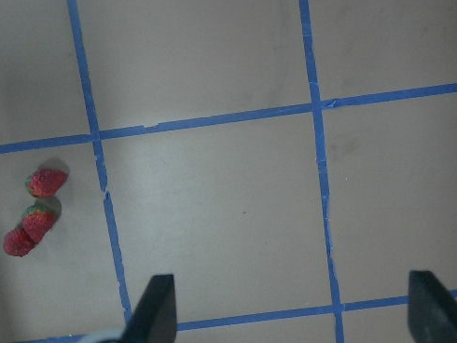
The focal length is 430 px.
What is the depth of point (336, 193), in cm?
48.5
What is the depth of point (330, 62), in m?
0.463
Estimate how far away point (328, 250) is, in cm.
49.5
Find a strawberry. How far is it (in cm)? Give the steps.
Pixel: (43, 184)
Edge pixels: (46, 169), (46, 197)
Span in the image = 197 - 169 = 28 px
Real span: about 3.0 cm
Distance = focal length * real span / span in the image = 430 * 3.0 / 28 = 46.1 cm
